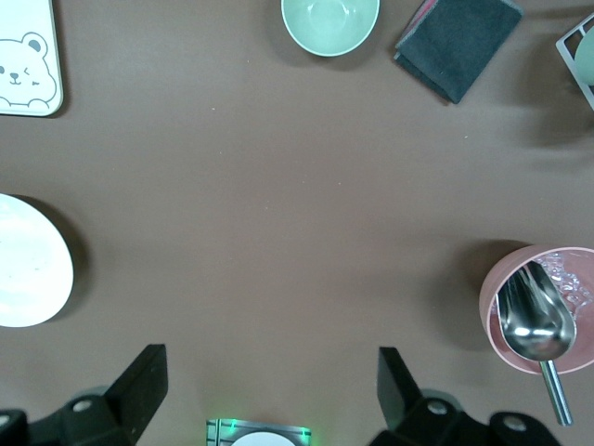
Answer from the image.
Question: Is point column 64, row 78 more than 700 mm from where the picture was taken?
Answer: no

Question: Is point column 268, row 244 more than 1300 mm from where the picture was taken?
Answer: no

Question: Is point column 250, row 381 more than 300 mm from where the picture was taken?
Answer: yes

Question: Is point column 237, row 198 more than 810 mm from where the picture was taken?
Answer: no

